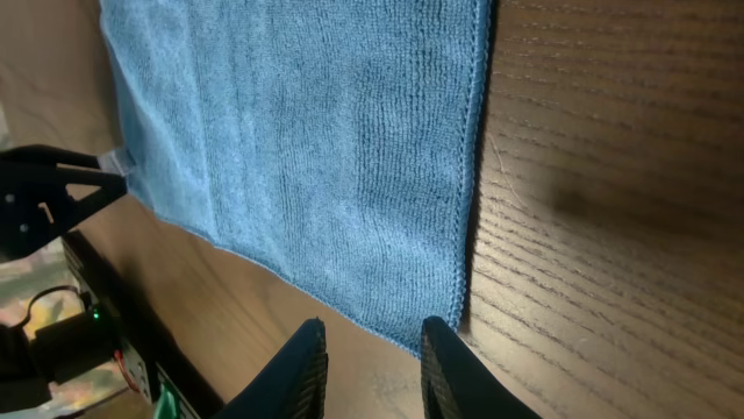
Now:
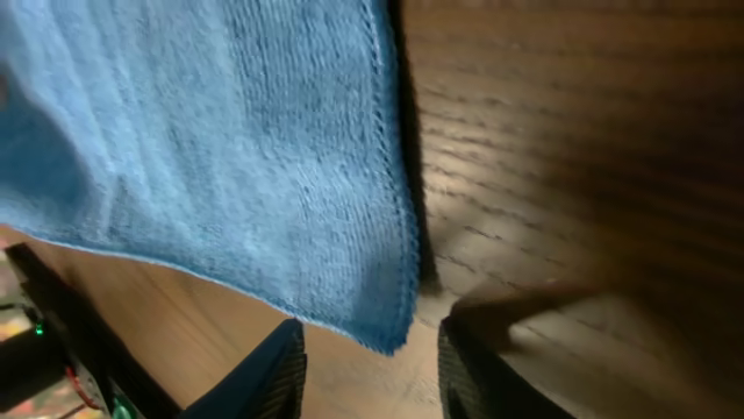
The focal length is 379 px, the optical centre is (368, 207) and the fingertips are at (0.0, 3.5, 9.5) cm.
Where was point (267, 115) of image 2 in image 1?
[374, 196]
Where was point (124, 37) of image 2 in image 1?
[257, 101]
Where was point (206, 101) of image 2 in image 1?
[319, 166]
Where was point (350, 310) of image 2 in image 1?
[406, 332]
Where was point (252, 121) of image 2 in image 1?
[361, 196]
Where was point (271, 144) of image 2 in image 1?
[372, 214]
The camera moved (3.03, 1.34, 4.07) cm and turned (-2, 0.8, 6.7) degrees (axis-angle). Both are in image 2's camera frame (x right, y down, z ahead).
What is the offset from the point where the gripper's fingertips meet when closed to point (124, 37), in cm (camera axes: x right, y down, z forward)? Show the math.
Match in image 1: (257, 101)
Lens distortion: small
With the camera's turn undone = (257, 101) rotated by (2, -0.8, -6.7) degrees = (238, 100)
Parallax in x = 238 − 124 = 114 px
Pixels from centre = 238 − 368 = -130 px
Depth = (focal length × move right − pixels from centre × move ahead) / parallax = (379 × 3.03 − (-130) × 4.07) / 114 = (1148.37 − (-529.1)) / 114 = 1677.47 / 114 = 14.7 cm
Right of the camera ≈ -9.6 cm
Down from the camera ≈ -6.7 cm
Offset = (right, down, depth) − fingertips = (-9.6, -6.7, 14.7) − (0.0, 3.5, 9.5) = (-9.6, -10.2, 5.2) cm
Is that point where the fingertips would close? no
